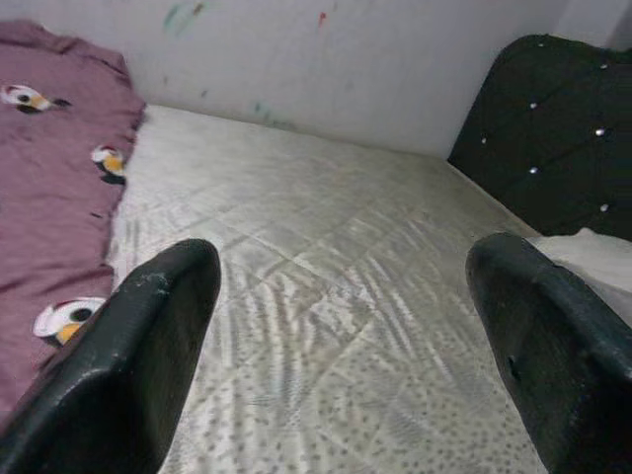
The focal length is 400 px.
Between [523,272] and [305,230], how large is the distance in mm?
807

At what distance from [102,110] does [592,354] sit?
1.165 meters

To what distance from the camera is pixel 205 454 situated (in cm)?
42.9

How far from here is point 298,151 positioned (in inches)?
51.17

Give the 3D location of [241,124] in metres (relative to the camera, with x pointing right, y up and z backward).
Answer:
(-0.257, 0.374, -1.348)

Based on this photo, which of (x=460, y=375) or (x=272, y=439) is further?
(x=460, y=375)

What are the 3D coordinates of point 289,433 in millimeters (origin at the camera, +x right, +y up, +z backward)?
(-34, -235, -478)

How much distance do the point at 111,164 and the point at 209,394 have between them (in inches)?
21.95

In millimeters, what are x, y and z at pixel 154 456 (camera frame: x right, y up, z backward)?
(-29, -39, -70)

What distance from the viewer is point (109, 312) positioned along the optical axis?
0.065 meters

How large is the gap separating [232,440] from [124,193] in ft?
1.827

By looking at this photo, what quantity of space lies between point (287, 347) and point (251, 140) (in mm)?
824

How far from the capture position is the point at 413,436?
1.705 ft

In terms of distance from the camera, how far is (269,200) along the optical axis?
951mm

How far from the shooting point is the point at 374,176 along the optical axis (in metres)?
1.308

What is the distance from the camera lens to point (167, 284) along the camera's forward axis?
7.3 cm

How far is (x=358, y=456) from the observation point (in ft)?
1.560

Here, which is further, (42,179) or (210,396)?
(42,179)

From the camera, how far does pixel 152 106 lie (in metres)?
1.254

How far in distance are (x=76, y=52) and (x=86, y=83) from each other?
137mm

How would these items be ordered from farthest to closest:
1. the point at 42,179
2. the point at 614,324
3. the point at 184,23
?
the point at 184,23
the point at 42,179
the point at 614,324

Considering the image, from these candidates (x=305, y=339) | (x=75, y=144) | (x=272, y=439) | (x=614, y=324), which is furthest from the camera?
(x=75, y=144)

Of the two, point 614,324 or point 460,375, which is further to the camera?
point 460,375
